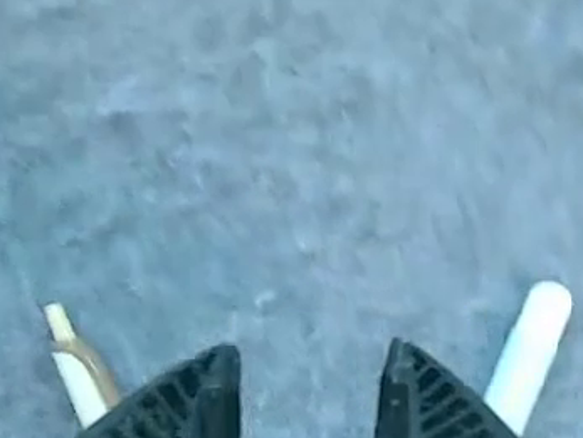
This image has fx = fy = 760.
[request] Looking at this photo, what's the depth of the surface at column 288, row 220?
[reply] The camera is 219 millimeters from the surface at column 288, row 220.
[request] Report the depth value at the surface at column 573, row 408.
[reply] That's 197 millimeters.
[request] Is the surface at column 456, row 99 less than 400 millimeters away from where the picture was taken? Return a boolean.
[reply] true
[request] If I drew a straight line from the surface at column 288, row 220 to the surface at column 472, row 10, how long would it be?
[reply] Best guess: 78 millimeters.
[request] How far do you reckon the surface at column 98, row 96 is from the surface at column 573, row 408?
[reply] Estimated: 165 millimeters.
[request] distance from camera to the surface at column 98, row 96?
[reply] It's 236 millimeters away.
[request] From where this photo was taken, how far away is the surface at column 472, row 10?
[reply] That's 212 millimeters.
